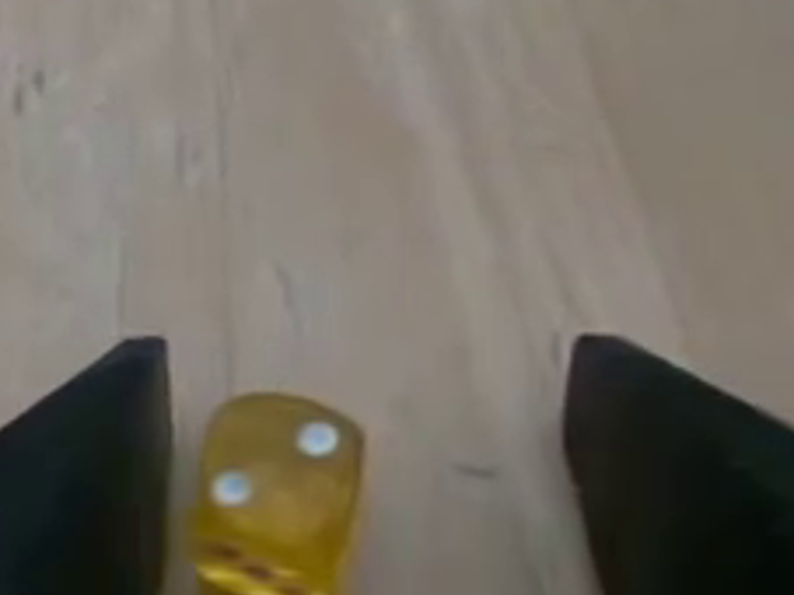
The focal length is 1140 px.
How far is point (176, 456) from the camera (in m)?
0.108
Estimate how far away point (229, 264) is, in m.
0.123
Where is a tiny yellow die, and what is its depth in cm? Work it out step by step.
Pixel: (278, 467)
Endpoints: (201, 490), (353, 508)
Apparent size = √((353 − 201)² + (508 − 490)²) = 153 px
Actual size ≈ 1.3 cm
Depth = focal length × actual size ÷ apparent size = 1140 × 1.3 ÷ 153 = 9.7 cm
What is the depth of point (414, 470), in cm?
10.6
